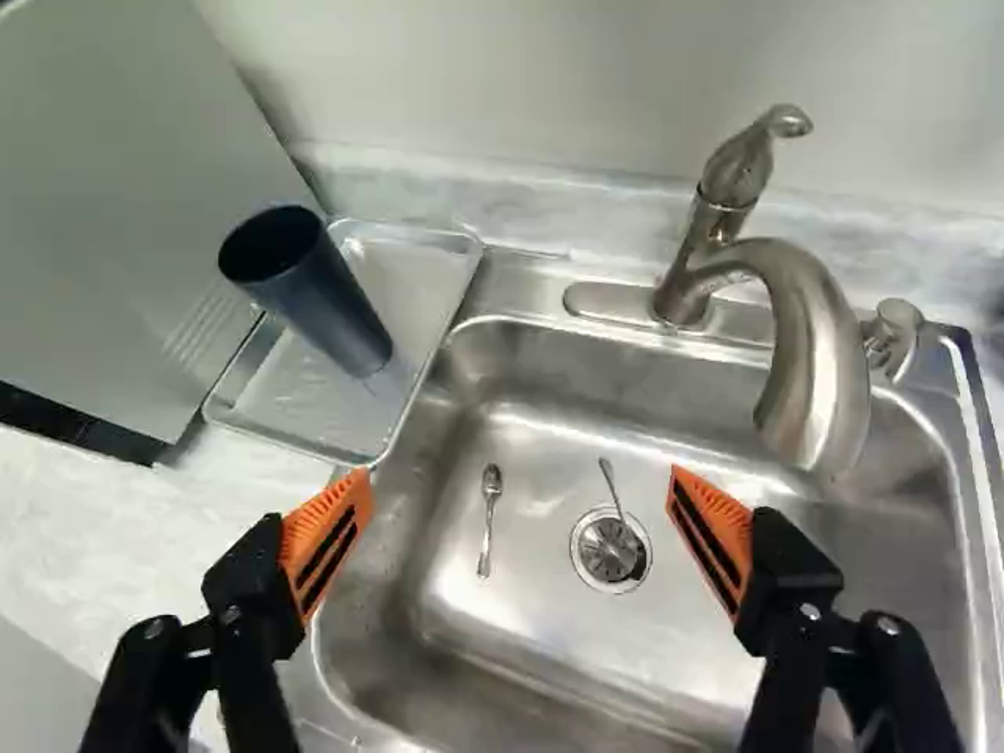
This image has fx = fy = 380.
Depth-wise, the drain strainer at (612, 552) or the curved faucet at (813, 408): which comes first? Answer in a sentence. The closer one is the curved faucet.
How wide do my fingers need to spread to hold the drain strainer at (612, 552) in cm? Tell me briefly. The drain strainer at (612, 552): about 11 centimetres.
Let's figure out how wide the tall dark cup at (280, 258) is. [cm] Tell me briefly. 7 centimetres or so.
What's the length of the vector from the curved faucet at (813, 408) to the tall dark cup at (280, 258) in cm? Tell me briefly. 42 centimetres
